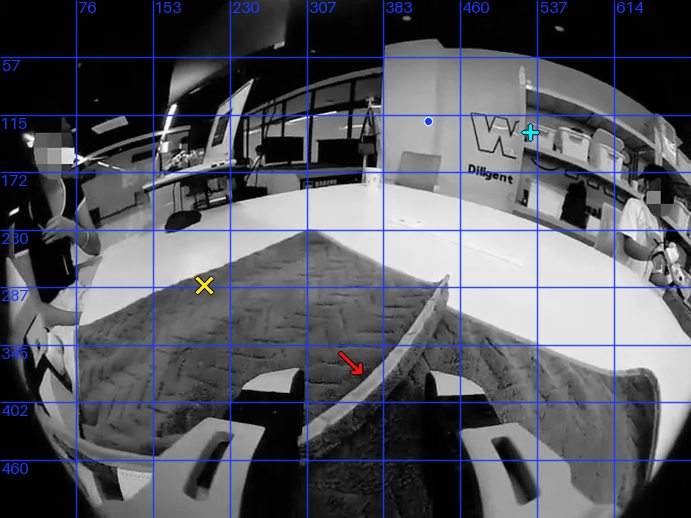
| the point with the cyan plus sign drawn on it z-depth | 1.263 metres |
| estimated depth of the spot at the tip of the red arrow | 0.132 metres |
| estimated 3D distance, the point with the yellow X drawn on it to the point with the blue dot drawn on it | 2.588 metres |
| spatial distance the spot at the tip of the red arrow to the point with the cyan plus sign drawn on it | 2.241 metres |
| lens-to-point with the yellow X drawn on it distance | 0.203 metres |
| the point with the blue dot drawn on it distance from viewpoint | 2.003 metres |
